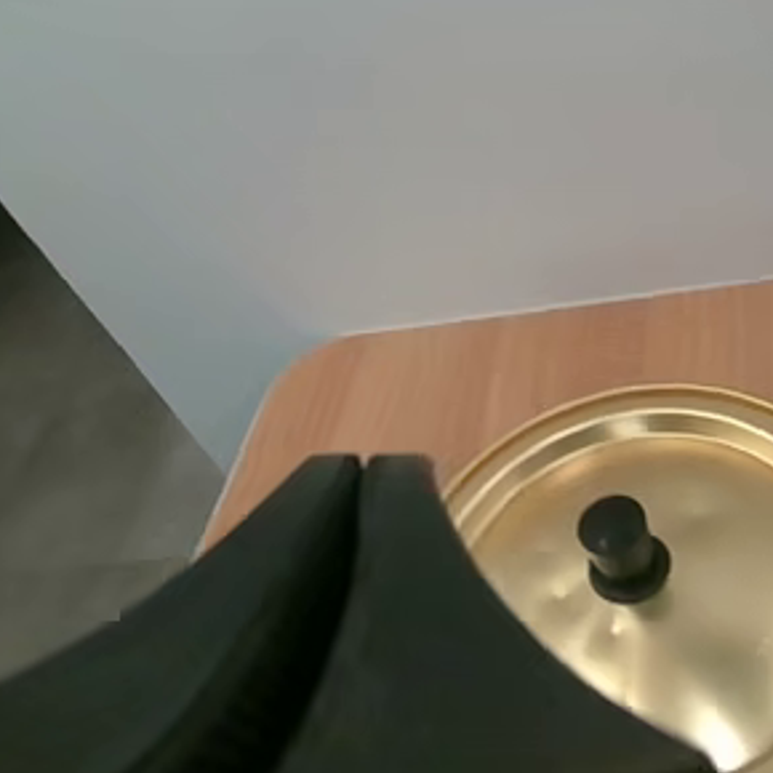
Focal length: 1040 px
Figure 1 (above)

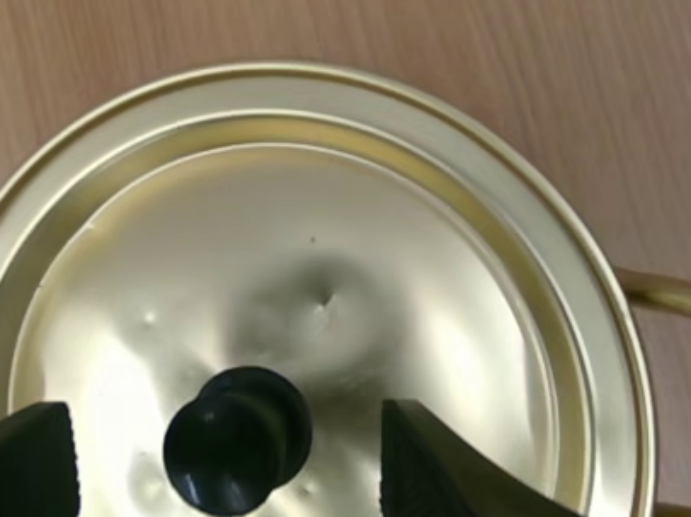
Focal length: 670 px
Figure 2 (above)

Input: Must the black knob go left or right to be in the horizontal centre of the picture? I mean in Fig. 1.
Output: Left.
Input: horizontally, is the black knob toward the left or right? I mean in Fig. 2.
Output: Left.
